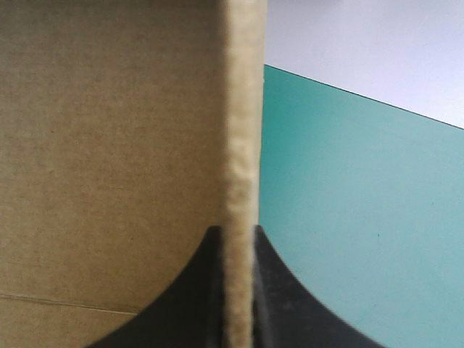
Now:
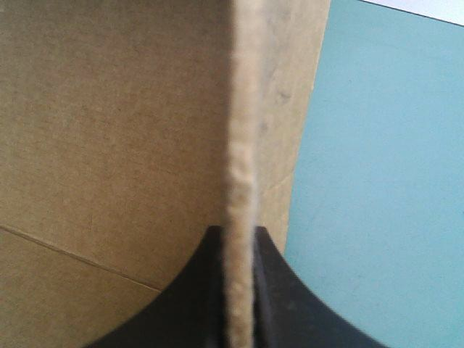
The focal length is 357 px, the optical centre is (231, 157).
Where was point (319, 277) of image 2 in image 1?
hidden
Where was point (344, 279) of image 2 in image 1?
hidden
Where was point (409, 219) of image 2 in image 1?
[325, 231]
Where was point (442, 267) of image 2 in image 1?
[344, 265]
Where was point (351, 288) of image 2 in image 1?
hidden
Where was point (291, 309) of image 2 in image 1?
on the gripper
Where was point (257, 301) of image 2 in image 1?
on the gripper
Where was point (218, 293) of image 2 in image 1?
on the gripper
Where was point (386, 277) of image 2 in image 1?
[304, 269]
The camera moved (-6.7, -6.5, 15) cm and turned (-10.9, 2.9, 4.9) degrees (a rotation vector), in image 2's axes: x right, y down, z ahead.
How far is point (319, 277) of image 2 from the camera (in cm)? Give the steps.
Same point in image 1: hidden, so can't triangulate
Estimated depth: about 34.6 cm
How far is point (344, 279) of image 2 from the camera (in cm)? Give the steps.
Same point in image 1: hidden, so can't triangulate
Estimated depth: about 34.2 cm
